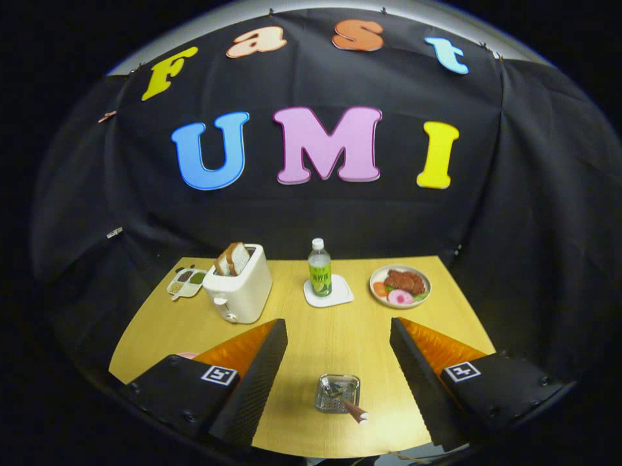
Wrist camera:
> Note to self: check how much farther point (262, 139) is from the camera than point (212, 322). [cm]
10.2
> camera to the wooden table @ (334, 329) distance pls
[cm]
48.2
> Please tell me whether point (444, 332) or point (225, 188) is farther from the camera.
point (225, 188)
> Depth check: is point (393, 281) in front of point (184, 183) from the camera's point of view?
yes
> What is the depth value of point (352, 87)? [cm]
52.1
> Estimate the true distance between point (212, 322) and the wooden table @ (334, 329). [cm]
36.2
